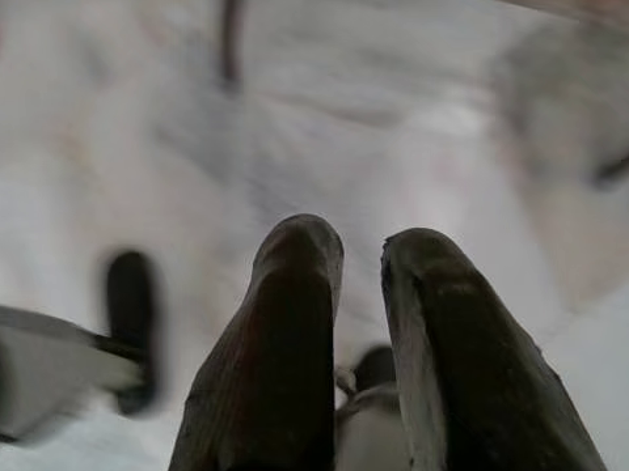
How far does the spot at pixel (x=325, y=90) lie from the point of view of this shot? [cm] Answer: 65.2 centimeters.
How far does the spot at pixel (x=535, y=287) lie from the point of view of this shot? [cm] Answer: 63.9 centimeters.
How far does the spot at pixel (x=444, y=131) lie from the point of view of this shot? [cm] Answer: 65.0 centimeters.
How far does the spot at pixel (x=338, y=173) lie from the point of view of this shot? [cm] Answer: 64.8 centimeters.
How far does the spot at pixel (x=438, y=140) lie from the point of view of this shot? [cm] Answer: 64.9 centimeters.
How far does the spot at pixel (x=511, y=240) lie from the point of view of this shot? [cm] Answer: 64.2 centimeters.
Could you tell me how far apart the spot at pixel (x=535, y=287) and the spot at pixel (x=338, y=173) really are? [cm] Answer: 27.7 centimeters.
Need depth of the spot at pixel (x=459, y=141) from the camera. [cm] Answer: 64.9 centimeters.
